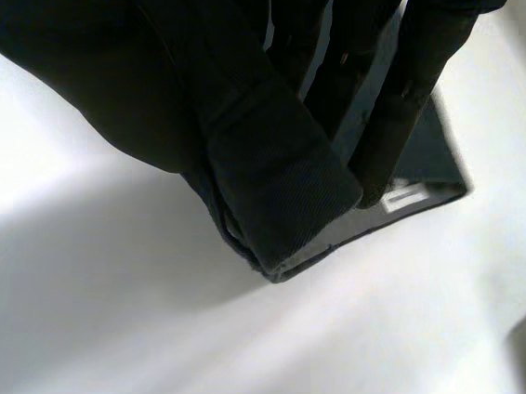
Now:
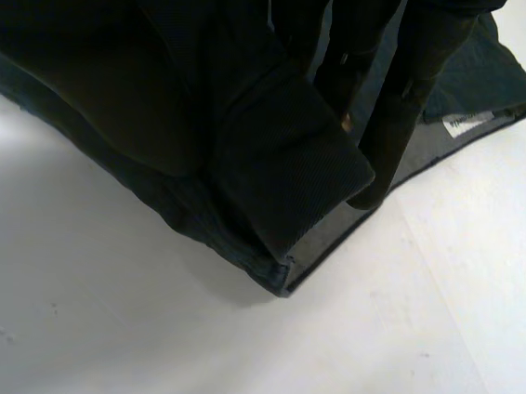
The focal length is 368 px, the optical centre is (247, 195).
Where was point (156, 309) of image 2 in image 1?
[174, 300]
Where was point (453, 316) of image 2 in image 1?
[388, 299]
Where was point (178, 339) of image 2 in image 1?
[190, 319]
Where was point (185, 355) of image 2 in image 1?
[194, 329]
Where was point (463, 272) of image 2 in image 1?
[398, 267]
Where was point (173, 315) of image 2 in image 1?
[185, 303]
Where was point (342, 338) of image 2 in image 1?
[302, 316]
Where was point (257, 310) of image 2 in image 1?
[242, 299]
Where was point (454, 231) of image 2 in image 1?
[393, 236]
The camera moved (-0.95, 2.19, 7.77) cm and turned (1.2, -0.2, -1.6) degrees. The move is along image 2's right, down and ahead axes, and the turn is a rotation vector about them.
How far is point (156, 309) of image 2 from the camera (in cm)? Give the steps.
In image 1: (174, 300)
Lens distortion: small
With the camera's turn undone = (174, 300) rotated by (-1.2, 0.2, 1.6) degrees = (172, 306)
Shift in x = 172 - 156 = 16 px
Pixels from centre = 172 - 247 = -75 px
Depth = (focal length * move right - pixels from centre * move ahead) / shift = (368 * (-0.95) - (-75) * 7.77) / 16 = (-349.6 - (-582.75)) / 16 = 233.15 / 16 = 14.6 cm
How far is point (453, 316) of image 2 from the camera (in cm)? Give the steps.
In image 1: (388, 299)
Lens distortion: small
With the camera's turn undone = (388, 299) rotated by (-1.2, 0.2, 1.6) degrees = (387, 311)
Shift in x = 387 - 453 = -66 px
Pixels from centre = 387 - 247 = 140 px
Depth = (focal length * move right - pixels from centre * move ahead) / shift = (368 * (-0.95) - 140 * 7.77) / (-66) = (-349.6 - 1087.8) / (-66) = -1437.4 / (-66) = 21.8 cm
